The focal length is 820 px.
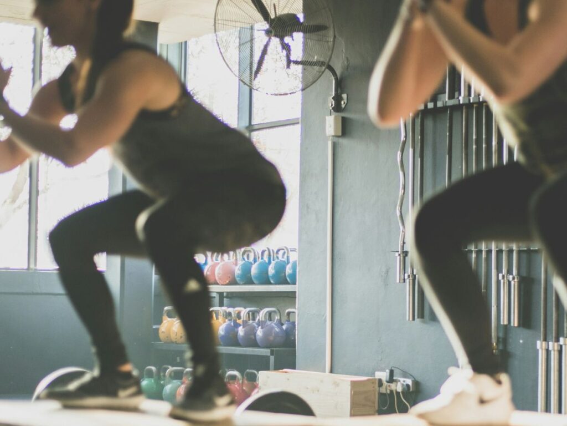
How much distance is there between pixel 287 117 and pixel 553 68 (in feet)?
19.4

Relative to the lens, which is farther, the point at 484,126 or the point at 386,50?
the point at 484,126

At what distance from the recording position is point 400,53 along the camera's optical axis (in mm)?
1561

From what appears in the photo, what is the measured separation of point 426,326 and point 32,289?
3858 mm

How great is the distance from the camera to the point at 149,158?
1869 millimetres

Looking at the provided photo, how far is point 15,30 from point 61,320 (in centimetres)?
271

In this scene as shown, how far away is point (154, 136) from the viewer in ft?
6.05

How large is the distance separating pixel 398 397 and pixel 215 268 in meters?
2.41

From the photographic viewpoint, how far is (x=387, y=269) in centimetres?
506

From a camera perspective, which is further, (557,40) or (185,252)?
(185,252)

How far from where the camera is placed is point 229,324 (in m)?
6.56

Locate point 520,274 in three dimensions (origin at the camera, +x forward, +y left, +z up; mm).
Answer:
(4414, -1270, -328)

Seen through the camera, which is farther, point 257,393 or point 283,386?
point 283,386

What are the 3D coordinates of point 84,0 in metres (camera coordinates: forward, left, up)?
(1.85, 0.45, 0.48)

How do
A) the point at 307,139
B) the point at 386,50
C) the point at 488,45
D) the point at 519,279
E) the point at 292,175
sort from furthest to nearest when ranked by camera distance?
the point at 292,175, the point at 307,139, the point at 519,279, the point at 386,50, the point at 488,45

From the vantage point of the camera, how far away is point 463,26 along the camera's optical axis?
52.9 inches

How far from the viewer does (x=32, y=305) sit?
7215 mm

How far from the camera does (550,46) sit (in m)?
1.35

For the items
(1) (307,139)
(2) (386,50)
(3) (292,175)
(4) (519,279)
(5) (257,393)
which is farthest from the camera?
(3) (292,175)

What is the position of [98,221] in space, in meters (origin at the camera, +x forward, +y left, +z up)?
(1.99, 0.45, -0.02)

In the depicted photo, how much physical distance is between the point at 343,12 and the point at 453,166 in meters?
1.42

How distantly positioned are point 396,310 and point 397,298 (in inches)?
3.1

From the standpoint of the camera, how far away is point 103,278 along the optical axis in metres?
2.02
